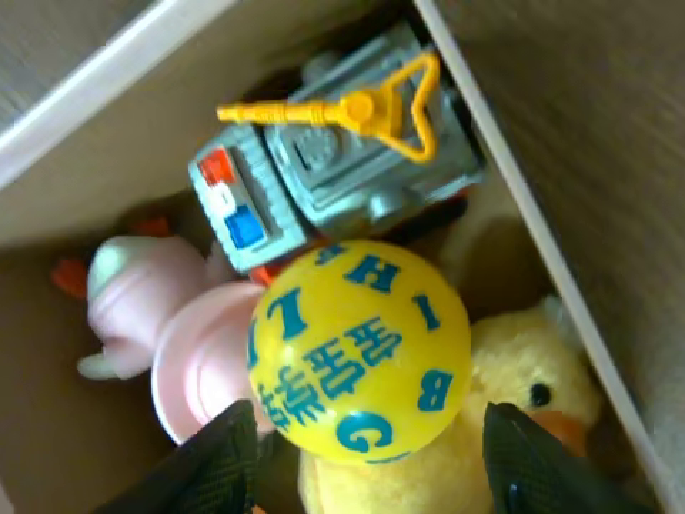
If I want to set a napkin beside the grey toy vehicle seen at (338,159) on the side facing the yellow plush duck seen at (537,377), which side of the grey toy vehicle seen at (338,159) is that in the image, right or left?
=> Right
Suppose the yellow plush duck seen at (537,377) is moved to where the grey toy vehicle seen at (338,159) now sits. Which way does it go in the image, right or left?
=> Left
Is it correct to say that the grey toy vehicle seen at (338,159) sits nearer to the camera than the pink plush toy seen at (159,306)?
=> Yes
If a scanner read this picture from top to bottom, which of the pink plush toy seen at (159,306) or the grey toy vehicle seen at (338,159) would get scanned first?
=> The grey toy vehicle
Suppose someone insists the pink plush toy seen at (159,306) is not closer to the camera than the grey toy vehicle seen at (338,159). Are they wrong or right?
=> Right
